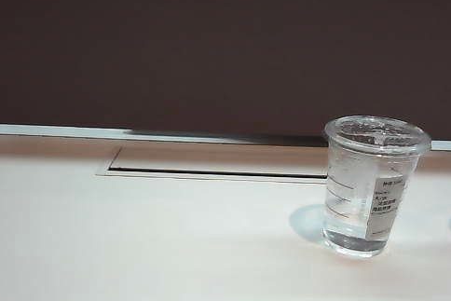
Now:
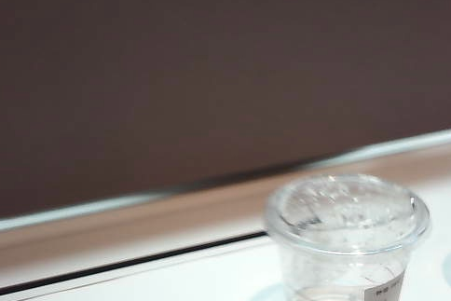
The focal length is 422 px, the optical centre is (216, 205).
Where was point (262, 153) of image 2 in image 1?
hidden
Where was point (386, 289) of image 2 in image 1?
[390, 183]
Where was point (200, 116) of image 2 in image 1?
[295, 82]
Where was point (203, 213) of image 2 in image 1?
[278, 157]
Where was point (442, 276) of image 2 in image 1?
[447, 223]
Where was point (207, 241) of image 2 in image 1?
[277, 173]
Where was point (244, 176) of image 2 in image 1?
[316, 141]
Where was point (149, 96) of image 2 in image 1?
[260, 59]
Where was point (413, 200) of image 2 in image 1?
[425, 136]
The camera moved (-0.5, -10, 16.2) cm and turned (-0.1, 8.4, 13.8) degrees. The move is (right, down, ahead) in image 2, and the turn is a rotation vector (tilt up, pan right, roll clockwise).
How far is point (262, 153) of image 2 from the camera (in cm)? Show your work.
Match in image 1: hidden, so can't triangulate
Depth by eye ~ 57.0 cm
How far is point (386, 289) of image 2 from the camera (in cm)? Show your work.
Match in image 1: (390, 183)
Lens distortion: small
Without the rotation = (390, 183) rotated by (0.1, -8.4, -13.8) degrees = (312, 151)
Disparity in y = 151 - 289 = -138 px
Pixels from centre = 151 - 205 = -54 px
Depth = (focal length * move down - pixels from centre * move ahead) / disparity = (422 * (-10) - (-54) * 16.2) / (-138) = (-4220 - (-874.8)) / (-138) = -3345.2 / (-138) = 24.2 cm
